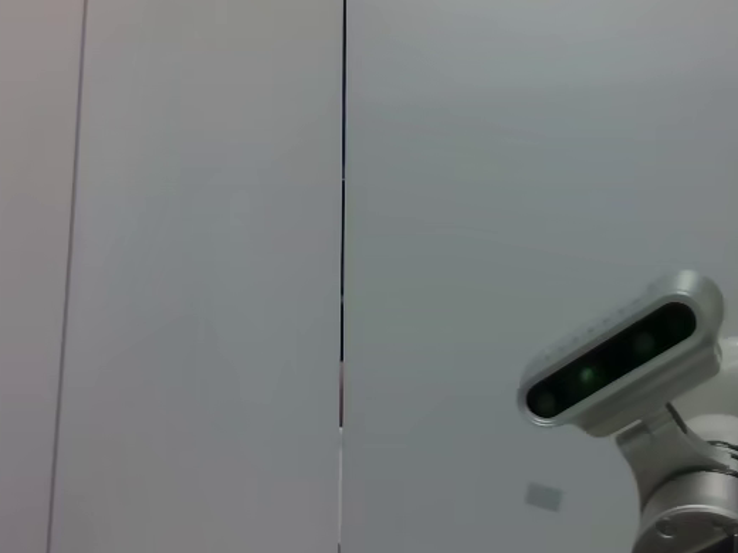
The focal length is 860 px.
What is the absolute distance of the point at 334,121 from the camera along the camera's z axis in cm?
97.2

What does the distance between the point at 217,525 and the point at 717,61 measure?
62.5cm

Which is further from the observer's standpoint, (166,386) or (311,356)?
(311,356)

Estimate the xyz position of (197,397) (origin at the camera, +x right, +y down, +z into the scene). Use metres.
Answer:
(-0.134, 0.095, 0.674)

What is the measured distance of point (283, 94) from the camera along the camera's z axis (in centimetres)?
85.6

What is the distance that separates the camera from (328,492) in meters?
0.875

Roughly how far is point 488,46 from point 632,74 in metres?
0.156

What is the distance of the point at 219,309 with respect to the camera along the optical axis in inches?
28.01

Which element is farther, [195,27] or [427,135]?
[427,135]

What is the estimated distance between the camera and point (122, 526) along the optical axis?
0.578 metres

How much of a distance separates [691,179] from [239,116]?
42.8 centimetres

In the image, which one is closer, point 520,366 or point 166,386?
point 166,386

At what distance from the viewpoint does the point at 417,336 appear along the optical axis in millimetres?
902

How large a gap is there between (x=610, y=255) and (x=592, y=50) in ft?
0.709

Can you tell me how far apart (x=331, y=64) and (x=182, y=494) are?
531mm

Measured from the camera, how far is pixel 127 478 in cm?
58.7

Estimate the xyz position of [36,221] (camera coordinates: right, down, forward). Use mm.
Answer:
(-202, -33, 525)

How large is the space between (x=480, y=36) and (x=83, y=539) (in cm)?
65.7

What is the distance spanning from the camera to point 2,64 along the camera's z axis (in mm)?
510

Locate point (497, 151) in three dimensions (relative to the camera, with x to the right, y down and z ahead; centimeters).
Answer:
(13.5, -13.2, 91.0)

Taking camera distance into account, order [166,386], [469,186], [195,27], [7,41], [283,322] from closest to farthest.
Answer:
[7,41] → [166,386] → [195,27] → [283,322] → [469,186]

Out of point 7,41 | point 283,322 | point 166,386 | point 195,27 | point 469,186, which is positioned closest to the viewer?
point 7,41

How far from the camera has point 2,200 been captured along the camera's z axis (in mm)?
500
